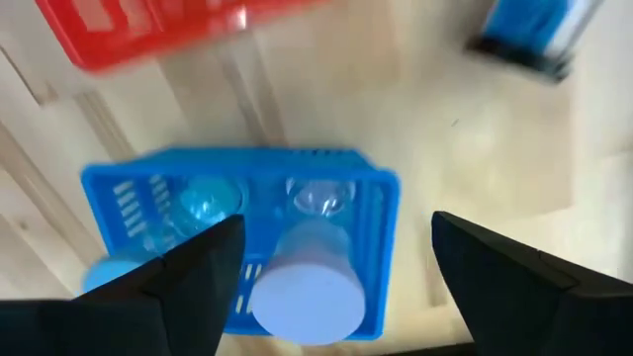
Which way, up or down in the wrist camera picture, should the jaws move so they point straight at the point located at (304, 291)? Down.
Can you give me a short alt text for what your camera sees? A robot gripper hovers above a wooden surface holding plastic baskets, one of them with bottle-like items inside.
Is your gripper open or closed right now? It's open.
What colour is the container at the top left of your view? The container at the top left is red.
